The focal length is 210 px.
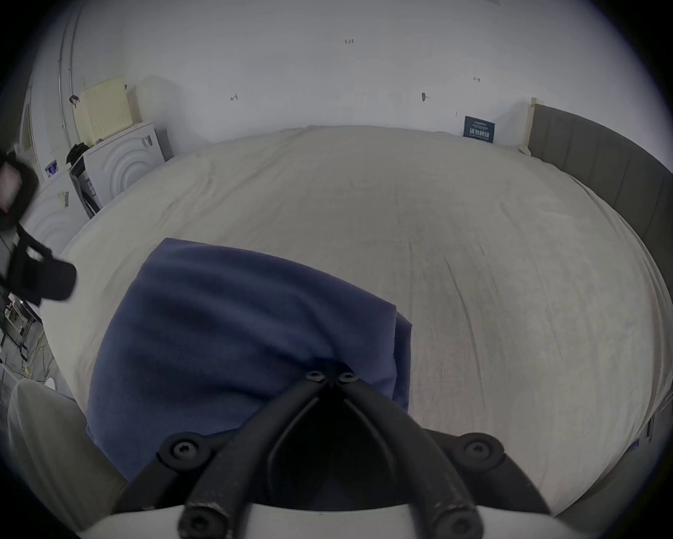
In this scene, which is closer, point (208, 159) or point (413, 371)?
point (413, 371)

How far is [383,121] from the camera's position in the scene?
0.860 metres

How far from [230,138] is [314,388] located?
1.389 meters

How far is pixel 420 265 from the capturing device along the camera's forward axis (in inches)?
6.97

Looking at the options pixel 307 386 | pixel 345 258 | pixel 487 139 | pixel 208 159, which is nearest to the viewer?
pixel 307 386

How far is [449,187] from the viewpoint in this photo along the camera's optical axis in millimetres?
288

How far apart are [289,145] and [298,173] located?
10.83 inches

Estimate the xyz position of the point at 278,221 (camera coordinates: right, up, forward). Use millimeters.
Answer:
(-68, 56, 237)

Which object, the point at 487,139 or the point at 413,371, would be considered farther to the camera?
the point at 487,139

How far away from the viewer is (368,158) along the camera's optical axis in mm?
387

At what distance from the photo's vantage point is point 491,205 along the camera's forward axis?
0.821ft

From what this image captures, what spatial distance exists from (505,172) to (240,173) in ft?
1.954

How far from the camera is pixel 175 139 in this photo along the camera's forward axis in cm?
99.5

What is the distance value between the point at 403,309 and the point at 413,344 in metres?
0.028

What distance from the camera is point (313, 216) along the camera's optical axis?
239 millimetres

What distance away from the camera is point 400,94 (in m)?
0.750

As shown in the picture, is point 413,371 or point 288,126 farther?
point 288,126

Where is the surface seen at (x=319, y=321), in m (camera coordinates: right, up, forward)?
(-0.009, -0.026, 0.105)

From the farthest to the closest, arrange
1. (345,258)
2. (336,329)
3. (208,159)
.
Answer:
(208,159) > (345,258) > (336,329)

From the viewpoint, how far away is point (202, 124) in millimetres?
935

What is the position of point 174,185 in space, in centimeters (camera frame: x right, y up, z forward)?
(-42.5, 22.5, 42.1)

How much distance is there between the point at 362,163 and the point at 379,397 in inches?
15.13

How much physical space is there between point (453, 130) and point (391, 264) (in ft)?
3.550
